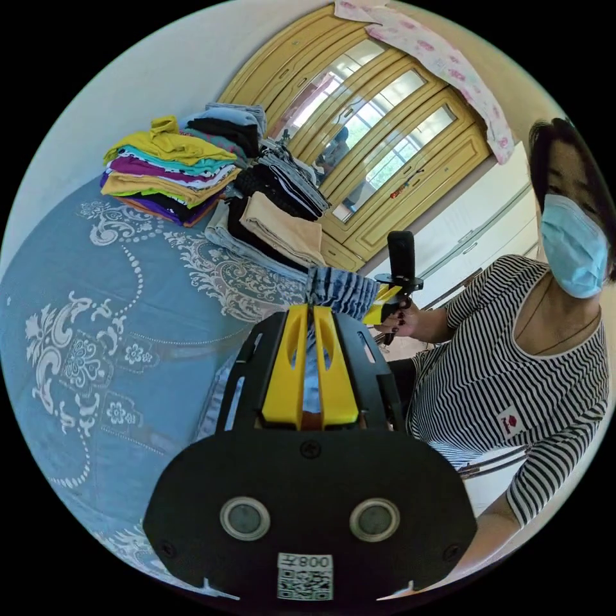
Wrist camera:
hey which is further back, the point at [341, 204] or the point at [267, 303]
The point at [341, 204]
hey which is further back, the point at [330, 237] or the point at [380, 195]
The point at [330, 237]
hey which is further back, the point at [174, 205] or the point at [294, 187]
The point at [294, 187]
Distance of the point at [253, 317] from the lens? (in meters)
~0.544 m
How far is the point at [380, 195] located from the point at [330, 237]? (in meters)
~0.729 m
